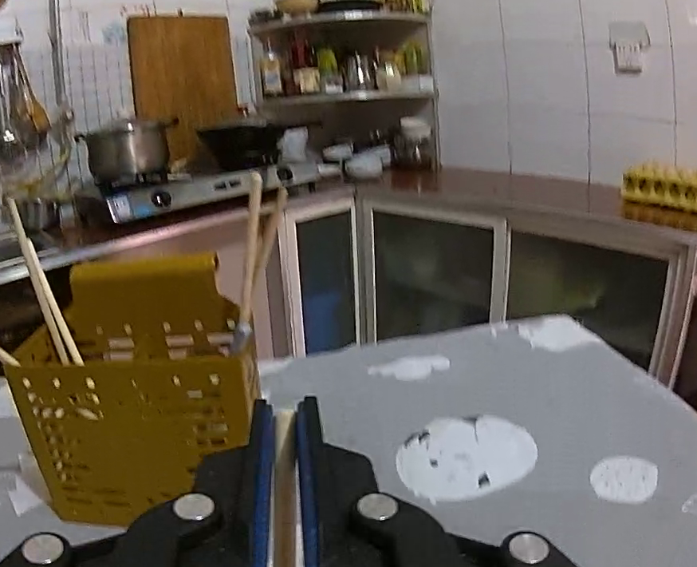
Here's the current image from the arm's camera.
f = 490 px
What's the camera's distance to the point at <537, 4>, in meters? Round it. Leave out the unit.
1.48
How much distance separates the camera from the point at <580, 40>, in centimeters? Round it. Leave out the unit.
142
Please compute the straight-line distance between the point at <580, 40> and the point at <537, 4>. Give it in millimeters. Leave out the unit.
209
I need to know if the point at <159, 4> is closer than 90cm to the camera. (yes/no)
No
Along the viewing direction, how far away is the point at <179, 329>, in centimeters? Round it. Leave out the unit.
32
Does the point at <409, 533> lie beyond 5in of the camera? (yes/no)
No
